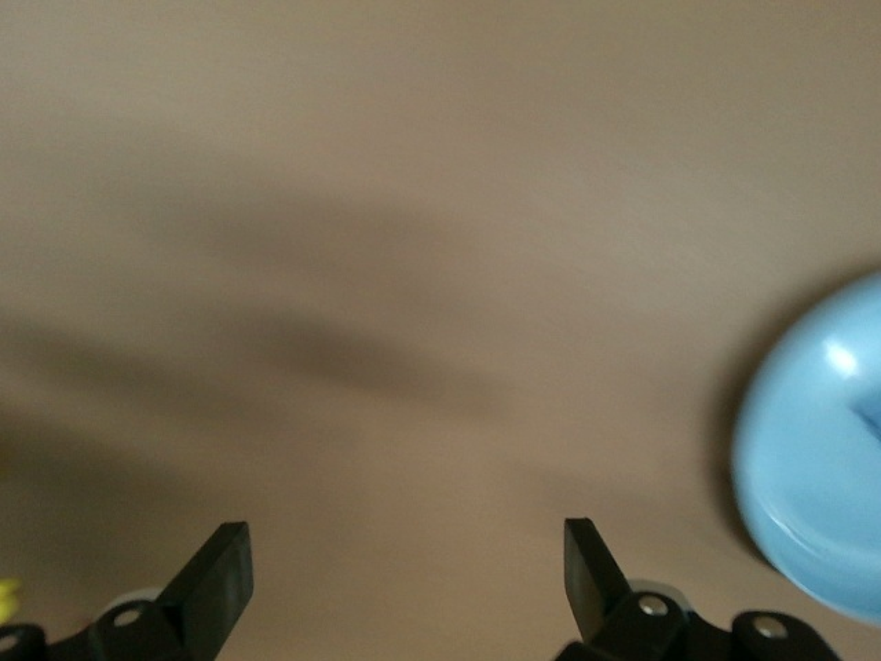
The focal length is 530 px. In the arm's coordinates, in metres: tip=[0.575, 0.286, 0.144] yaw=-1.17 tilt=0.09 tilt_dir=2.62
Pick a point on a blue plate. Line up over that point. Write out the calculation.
Blue plate: pixel (808, 423)
Spot straight below the gripper: (439, 393)
Error right in the image ≈ 0.206 m
Error up in the image ≈ -0.014 m
Image right, in the arm's axes = (cos(yaw), sin(yaw)) = (cos(-1.17), sin(-1.17)) = (0.390, -0.921)
Image up, in the arm's axes = (-sin(yaw), cos(yaw)) = (0.921, 0.390)
Move = error right × image right + error up × image up = 0.206 × (0.390, -0.921) + (-0.014) × (0.921, 0.390) = (0.067, -0.195) m
Goal = tip + move = (0.575, 0.286) + (0.067, -0.195) = (0.642, 0.091) m
Distance to move = √(0.067² + (-0.195)²) = 0.206 m
Already lined up (within 0.02 m)? 0.206 ≥ 0.02, so no
